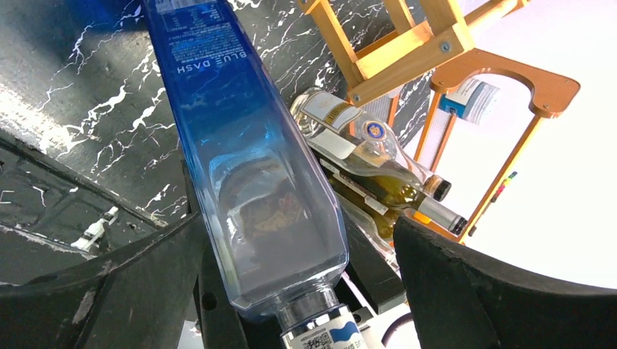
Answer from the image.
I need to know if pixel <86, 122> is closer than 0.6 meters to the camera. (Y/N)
Y
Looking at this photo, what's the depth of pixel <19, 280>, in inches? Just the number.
12.7
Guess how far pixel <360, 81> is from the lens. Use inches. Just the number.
11.9
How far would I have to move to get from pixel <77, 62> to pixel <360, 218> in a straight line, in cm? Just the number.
40.1
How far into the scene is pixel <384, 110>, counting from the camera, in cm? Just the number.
71.8
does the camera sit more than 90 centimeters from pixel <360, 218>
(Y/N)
N
